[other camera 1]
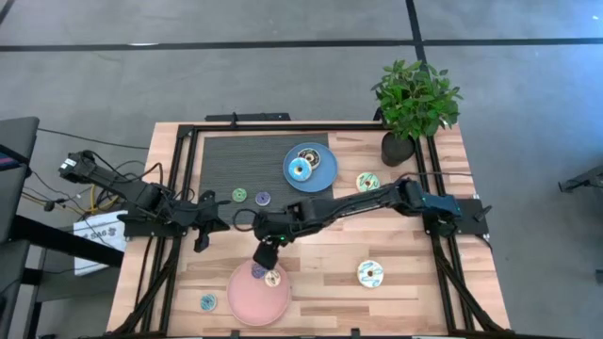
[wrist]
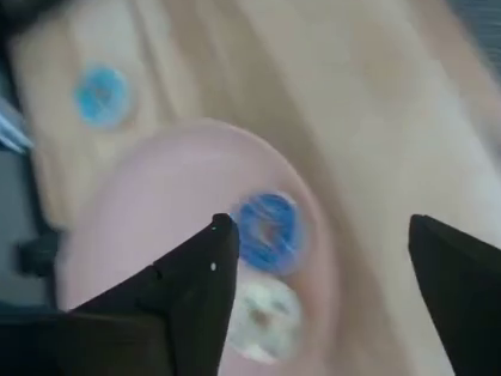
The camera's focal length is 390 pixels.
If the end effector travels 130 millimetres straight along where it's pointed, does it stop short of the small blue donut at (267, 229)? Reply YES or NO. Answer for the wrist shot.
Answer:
NO.
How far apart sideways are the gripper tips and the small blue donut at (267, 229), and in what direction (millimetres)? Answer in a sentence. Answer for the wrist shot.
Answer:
The sideways correction needed to align the end effector with the small blue donut at (267, 229) is 22 millimetres to the left.
